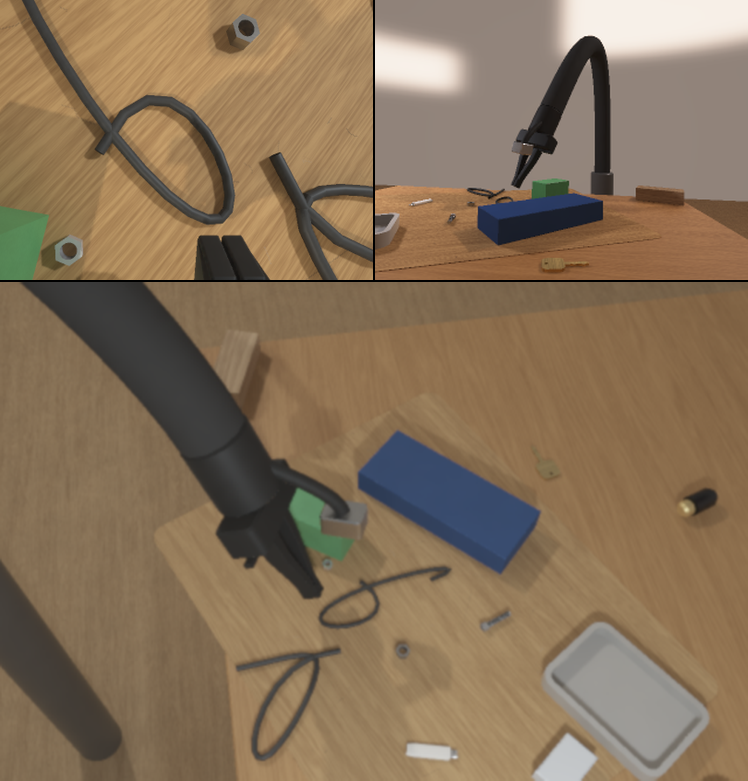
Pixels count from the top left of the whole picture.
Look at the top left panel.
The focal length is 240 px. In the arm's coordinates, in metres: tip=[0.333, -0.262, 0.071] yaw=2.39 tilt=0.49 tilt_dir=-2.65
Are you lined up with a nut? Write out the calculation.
Nut: pixel (63, 256)
Going straight down, the gripper lands at: (189, 241)
Error right in the image ≈ -0.053 m
Error up in the image ≈ -0.003 m
Image right, in the arm's axes = (cos(yaw), sin(yaw)) = (cos(2.39), sin(2.39)) = (-0.731, 0.683)
Image up, in the arm's axes = (-sin(yaw), cos(yaw)) = (-0.683, -0.731)
Move = error right × image right + error up × image up = -0.053 × (-0.731, 0.683) + (-0.003) × (-0.683, -0.731) = (0.041, -0.034) m
New position = tip + move = (0.333, -0.262) + (0.041, -0.034) = (0.374, -0.296) m
Distance to move = √(0.041² + (-0.034)²) = 0.053 m
Lined up (within 0.02 m)? 0.053 ≥ 0.02, so no
